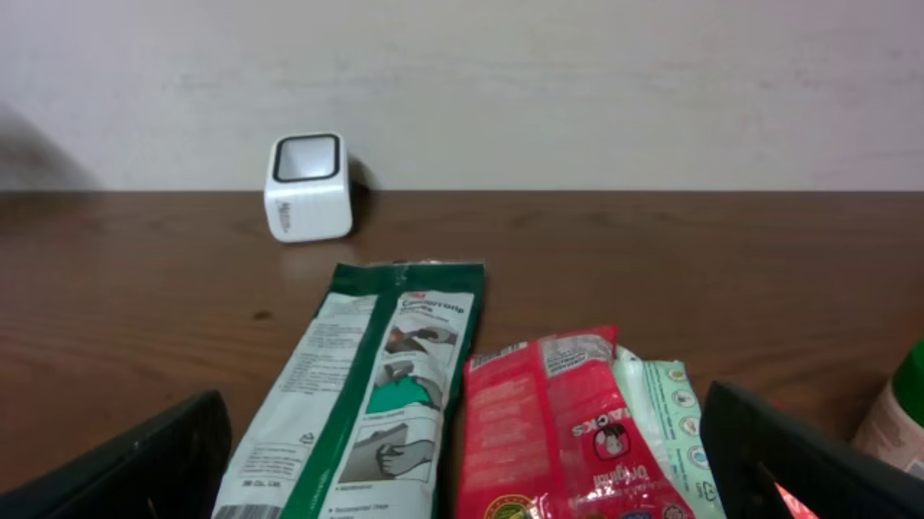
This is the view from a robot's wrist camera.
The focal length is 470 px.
<question>from the fingertips, is the barcode at (482, 359) under 40 cm away
Answer yes or no.</question>
<answer>yes</answer>
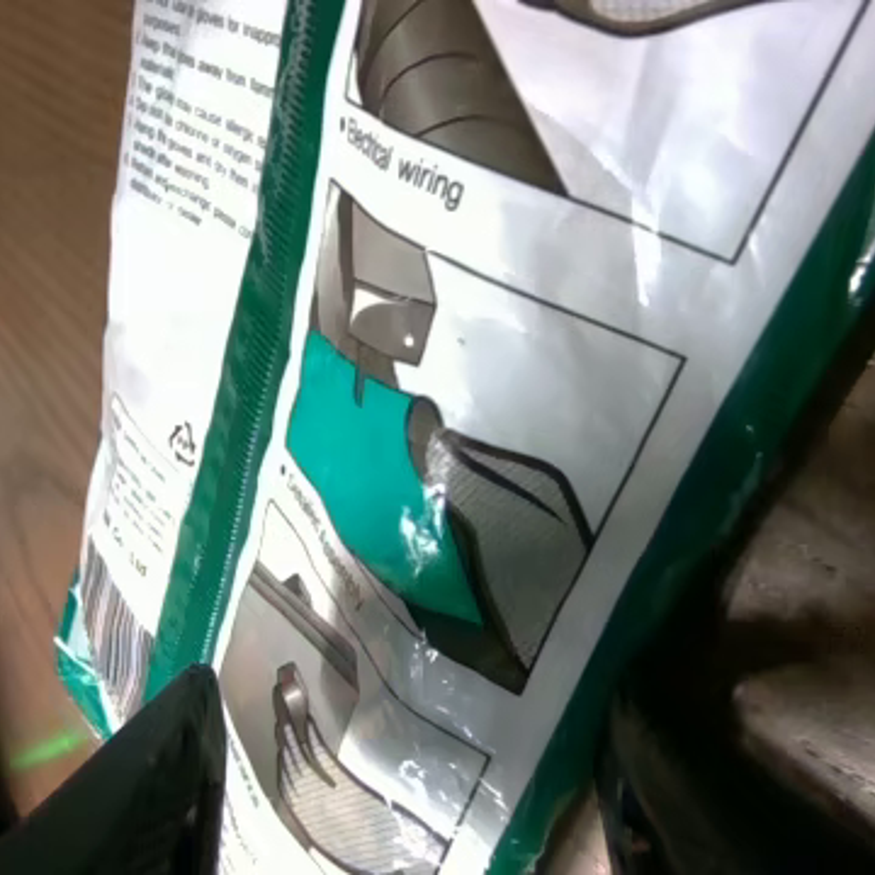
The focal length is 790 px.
<question>from the fingertips, is the barcode under 4 cm away
Answer yes or no.</question>
<answer>no</answer>
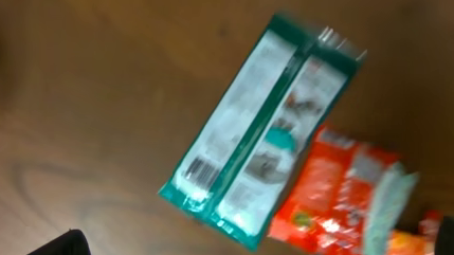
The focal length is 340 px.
<question>from the fingertips, is the packet at (225, 185) under 20 cm away
Answer yes or no.</question>
<answer>no</answer>
